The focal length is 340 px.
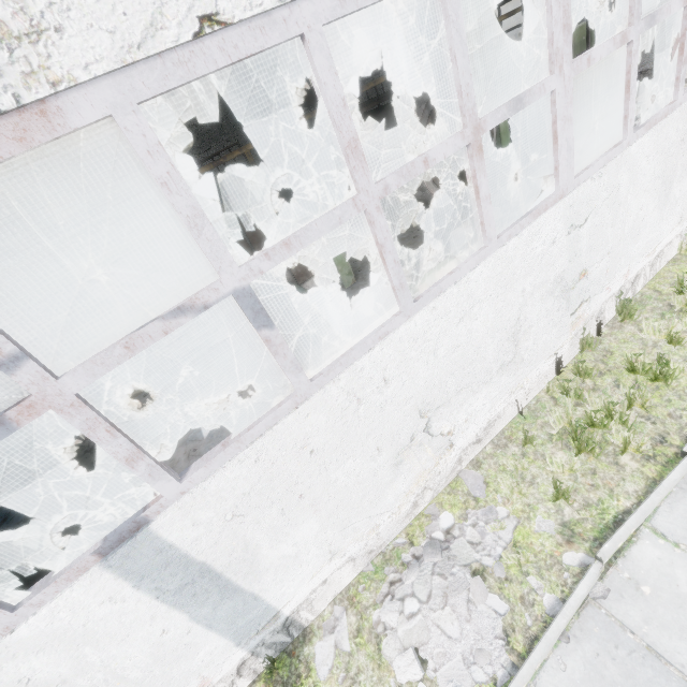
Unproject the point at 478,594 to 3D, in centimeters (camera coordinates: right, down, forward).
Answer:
(145, 269, 369)

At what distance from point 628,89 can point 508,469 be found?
16.4 ft

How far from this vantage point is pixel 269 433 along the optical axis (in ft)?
9.85

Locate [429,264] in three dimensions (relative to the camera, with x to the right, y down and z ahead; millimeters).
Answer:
(2468, -2254, 9812)

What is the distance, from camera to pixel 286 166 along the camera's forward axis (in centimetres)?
1980

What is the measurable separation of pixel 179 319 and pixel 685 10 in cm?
708

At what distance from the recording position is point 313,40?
2256 millimetres

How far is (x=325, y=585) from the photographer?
4102mm

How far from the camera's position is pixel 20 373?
2008 mm

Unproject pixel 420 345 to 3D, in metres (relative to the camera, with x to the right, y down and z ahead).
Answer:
(0.81, 0.02, 3.64)

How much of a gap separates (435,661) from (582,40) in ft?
71.9

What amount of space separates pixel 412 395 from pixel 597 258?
3652 mm

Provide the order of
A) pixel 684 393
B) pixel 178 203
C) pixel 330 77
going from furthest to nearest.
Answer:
pixel 684 393, pixel 330 77, pixel 178 203

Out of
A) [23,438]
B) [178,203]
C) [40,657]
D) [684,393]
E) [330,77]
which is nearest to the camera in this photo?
[178,203]

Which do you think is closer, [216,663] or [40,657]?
[40,657]

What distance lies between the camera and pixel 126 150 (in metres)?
15.9

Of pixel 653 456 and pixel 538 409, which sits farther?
pixel 538 409

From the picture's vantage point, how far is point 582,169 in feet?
14.2

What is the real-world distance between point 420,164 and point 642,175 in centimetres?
422

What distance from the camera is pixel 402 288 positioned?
130 inches

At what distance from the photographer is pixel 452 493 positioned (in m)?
4.70

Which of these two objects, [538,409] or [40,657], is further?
[538,409]

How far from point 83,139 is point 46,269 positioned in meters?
6.97
